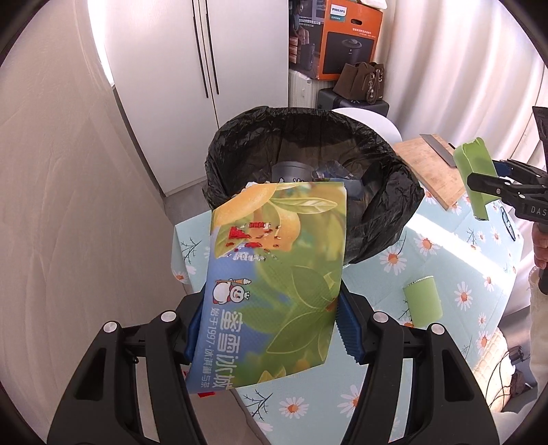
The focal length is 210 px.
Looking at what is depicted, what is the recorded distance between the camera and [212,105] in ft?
3.46

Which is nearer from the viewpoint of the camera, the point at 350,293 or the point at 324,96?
the point at 350,293

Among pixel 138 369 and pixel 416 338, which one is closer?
pixel 416 338

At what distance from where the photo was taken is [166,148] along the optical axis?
1.11 metres

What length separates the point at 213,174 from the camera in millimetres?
216

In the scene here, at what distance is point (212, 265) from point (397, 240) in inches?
8.36

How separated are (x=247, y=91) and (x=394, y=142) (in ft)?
2.99

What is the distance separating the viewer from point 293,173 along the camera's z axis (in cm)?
33.1

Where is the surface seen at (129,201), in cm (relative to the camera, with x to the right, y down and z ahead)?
(-52.9, -7.9, 64.2)

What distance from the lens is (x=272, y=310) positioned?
81 millimetres

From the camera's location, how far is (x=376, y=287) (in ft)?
1.05

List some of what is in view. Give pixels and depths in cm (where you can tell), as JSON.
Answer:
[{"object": "trash bin", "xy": [308, 178]}, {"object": "printed drink-carton sheet", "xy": [274, 281], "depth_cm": 8.6}]

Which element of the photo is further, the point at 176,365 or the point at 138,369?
the point at 138,369

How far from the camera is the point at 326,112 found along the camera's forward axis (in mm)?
293

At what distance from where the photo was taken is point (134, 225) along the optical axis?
62.5cm

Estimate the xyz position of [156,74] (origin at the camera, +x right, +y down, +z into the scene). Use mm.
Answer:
(-589, -748, 742)

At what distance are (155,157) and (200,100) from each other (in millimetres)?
440

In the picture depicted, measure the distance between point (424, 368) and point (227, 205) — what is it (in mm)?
120
